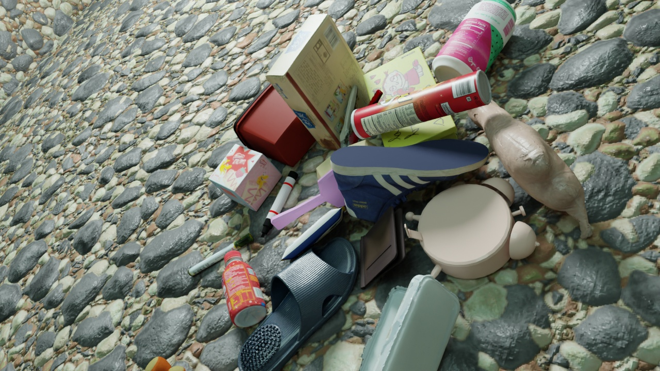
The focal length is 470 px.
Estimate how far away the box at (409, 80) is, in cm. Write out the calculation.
Edges: (413, 48), (454, 138)
Real size ≈ 17.5 cm
Size in the image = √((454 − 413)² + (138 − 48)²) = 99 px
Depth = focal length × real size ÷ size in the image = 470 × 17.5 ÷ 99 = 83.1 cm
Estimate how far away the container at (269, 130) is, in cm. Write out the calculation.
Edges: (248, 105), (301, 158)
Real size ≈ 15.6 cm
Size in the image = √((301 − 248)² + (158 − 105)²) = 75 px
Depth = focal length × real size ÷ size in the image = 470 × 15.6 ÷ 75 = 97.8 cm
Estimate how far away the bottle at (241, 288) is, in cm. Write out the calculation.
Edges: (228, 251), (252, 326)
Real size ≈ 13.5 cm
Size in the image = √((252 − 228)² + (326 − 251)²) = 79 px
Depth = focal length × real size ÷ size in the image = 470 × 13.5 ÷ 79 = 80.3 cm
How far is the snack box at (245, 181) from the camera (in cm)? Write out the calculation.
Edges: (223, 158), (269, 193)
Real size ≈ 11.7 cm
Size in the image = √((269 − 223)² + (193 − 158)²) = 58 px
Depth = focal length × real size ÷ size in the image = 470 × 11.7 ÷ 58 = 94.8 cm
